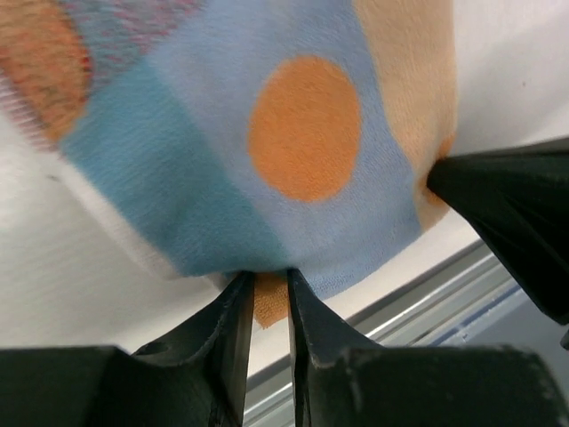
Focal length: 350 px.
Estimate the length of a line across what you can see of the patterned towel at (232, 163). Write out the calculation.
Actual size ≈ 13.9 cm
Edges: (65, 163), (432, 163)
Size in the image = 432 - 65 = 367 px
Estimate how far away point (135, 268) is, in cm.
13.0
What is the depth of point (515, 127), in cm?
18.8
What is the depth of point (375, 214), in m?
0.151
